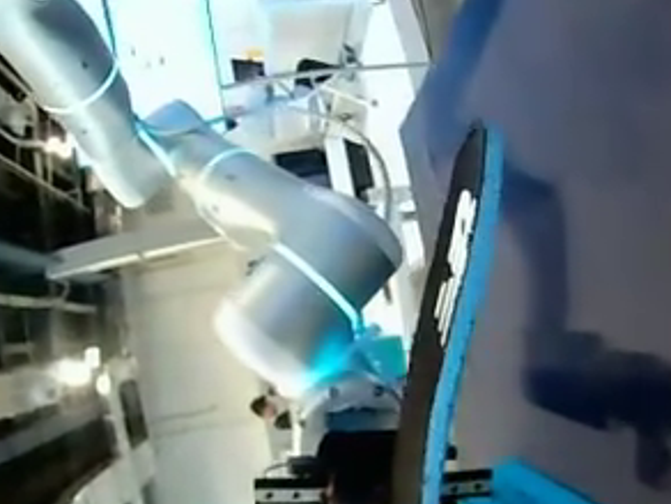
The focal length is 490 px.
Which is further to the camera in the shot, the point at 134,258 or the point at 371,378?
the point at 134,258

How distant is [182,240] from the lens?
677.6 centimetres

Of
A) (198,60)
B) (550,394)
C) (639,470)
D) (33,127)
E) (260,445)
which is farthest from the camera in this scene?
(260,445)

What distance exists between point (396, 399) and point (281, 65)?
407.2 cm

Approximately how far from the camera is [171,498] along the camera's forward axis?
6.995 m

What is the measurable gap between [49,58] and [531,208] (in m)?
0.546

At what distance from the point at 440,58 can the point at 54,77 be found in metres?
0.553

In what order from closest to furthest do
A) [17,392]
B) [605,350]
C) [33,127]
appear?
1. [605,350]
2. [17,392]
3. [33,127]

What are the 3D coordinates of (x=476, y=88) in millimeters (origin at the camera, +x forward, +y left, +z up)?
(618, -187, 228)

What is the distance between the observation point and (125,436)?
22.554ft

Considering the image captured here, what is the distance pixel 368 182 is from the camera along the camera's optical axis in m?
3.992

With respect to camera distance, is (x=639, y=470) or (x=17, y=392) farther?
(x=17, y=392)

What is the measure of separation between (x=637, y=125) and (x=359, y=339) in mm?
303

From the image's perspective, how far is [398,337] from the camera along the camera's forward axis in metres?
1.483

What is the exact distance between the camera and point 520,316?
58.5 centimetres

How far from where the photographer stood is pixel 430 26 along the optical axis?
8.753 ft

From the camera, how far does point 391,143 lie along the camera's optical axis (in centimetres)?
329.8

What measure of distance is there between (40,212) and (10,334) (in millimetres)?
1895

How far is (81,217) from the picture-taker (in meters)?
7.289

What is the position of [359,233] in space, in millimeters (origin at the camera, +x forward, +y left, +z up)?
(402, -20, 15)

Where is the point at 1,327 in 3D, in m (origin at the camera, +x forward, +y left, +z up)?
(5.081, 4.236, -0.728)

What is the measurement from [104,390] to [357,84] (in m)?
6.115
